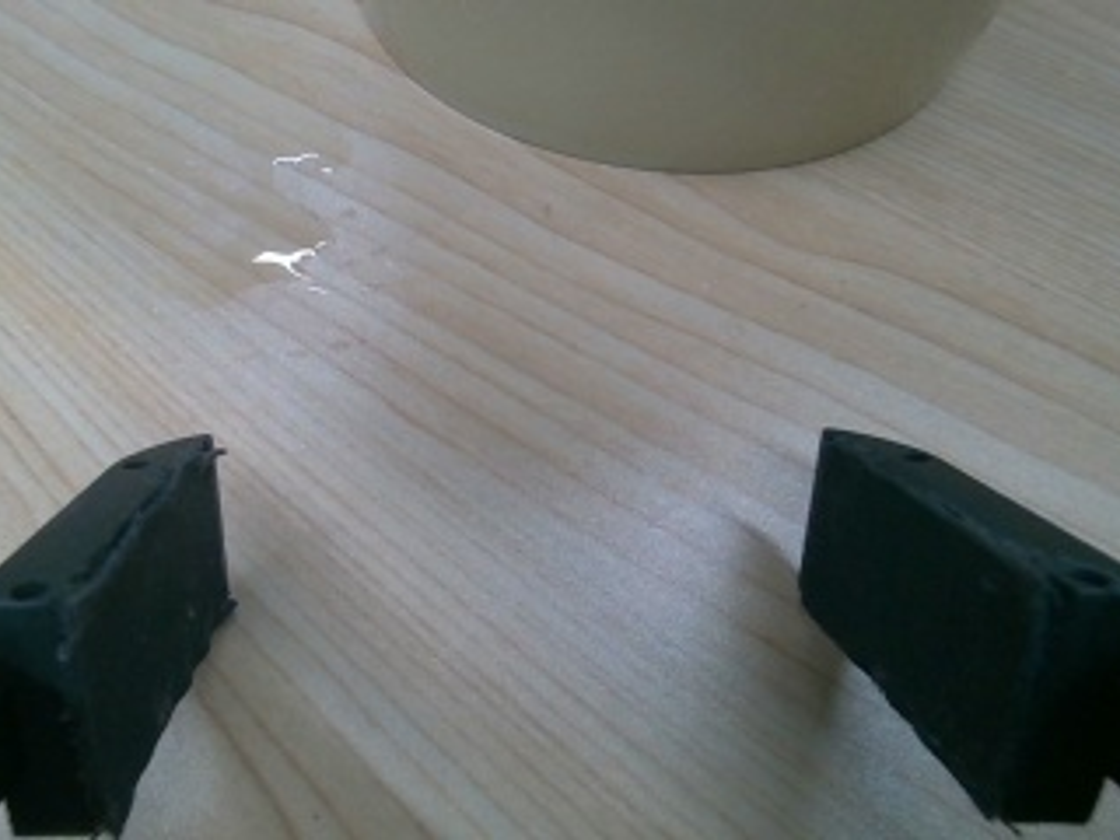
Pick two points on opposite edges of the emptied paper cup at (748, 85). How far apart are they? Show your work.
Real size ≈ 9.6 cm
Edges: (425, 85), (939, 85)
Size in pixels = 939 − 425 = 514 px
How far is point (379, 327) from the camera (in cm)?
12.4
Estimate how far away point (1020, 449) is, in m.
0.113
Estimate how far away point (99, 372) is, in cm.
11.9
